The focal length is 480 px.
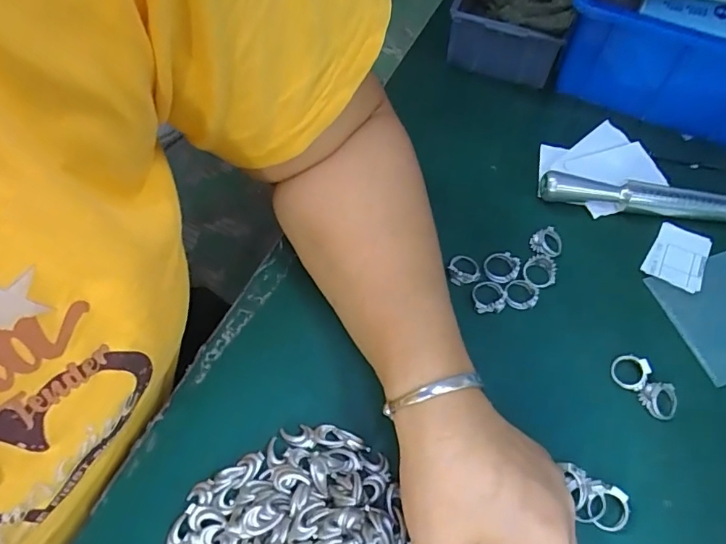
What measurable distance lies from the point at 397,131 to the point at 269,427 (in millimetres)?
193

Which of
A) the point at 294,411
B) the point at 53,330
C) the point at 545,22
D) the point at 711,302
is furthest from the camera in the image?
the point at 545,22

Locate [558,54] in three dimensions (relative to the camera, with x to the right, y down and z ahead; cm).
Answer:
(15.8, -17.6, 37.2)

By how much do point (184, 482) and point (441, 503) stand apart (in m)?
0.137

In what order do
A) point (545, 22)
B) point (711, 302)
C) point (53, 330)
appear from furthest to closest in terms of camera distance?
1. point (545, 22)
2. point (711, 302)
3. point (53, 330)

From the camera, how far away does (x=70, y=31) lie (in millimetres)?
147

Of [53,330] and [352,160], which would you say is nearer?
[53,330]

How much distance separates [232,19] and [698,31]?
1.067 ft

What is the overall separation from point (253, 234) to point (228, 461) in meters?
1.107

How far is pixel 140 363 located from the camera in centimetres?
22.2

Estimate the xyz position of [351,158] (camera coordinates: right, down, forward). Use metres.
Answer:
(-0.006, -0.066, 0.279)

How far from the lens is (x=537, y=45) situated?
0.374 metres

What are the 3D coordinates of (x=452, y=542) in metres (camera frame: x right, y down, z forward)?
(0.038, 0.114, 0.201)

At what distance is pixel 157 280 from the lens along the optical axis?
0.688ft

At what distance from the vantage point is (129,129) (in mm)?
187

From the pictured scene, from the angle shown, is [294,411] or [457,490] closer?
[457,490]

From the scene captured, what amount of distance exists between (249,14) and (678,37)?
31.5 centimetres

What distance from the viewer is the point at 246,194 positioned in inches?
49.12

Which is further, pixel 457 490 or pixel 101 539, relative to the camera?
pixel 101 539

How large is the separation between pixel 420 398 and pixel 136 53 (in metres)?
0.177

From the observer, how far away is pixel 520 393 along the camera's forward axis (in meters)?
0.284

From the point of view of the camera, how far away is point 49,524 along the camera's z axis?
9.23 inches

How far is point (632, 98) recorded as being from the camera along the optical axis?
1.251 ft
